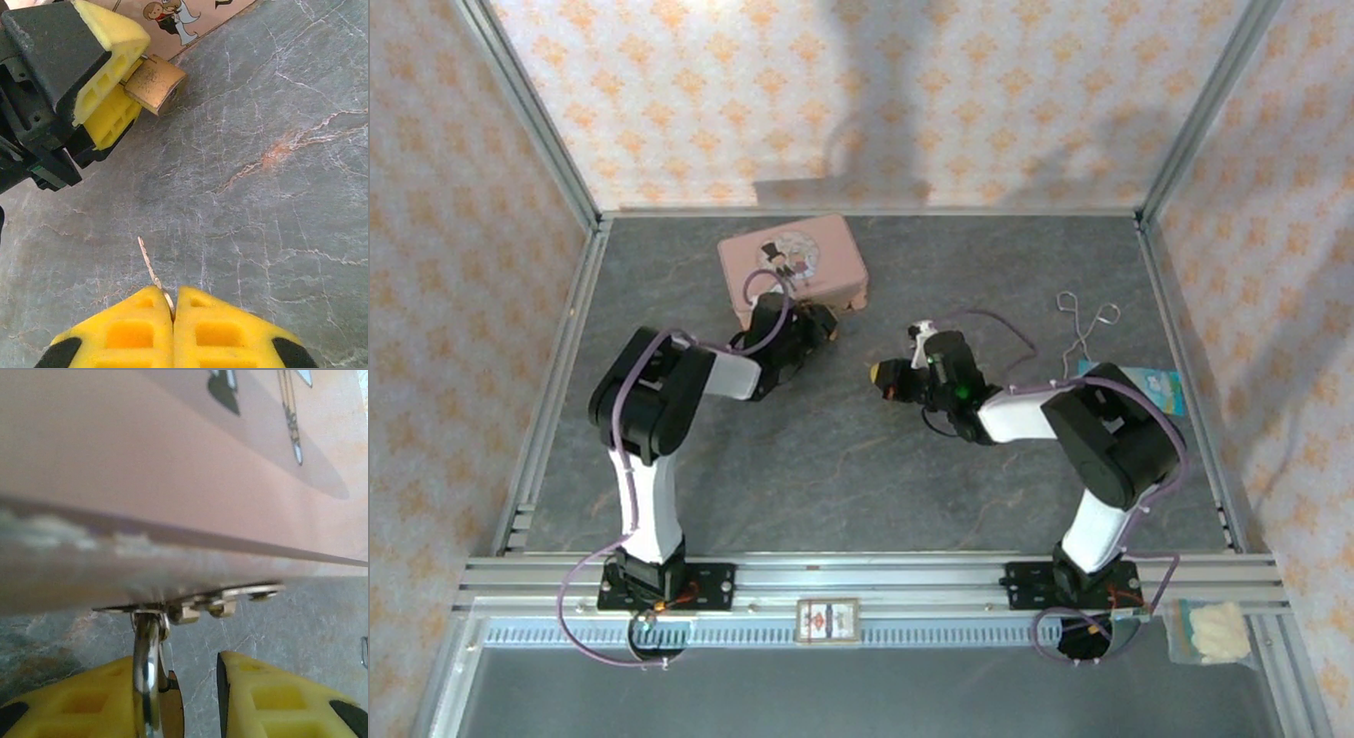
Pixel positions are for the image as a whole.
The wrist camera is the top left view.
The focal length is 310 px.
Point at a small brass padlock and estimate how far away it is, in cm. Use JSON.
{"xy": [155, 86], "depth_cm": 17.9}
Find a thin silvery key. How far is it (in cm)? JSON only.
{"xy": [148, 265], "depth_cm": 18.0}
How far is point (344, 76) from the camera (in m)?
0.13
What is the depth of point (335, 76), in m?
0.13
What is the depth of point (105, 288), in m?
0.21
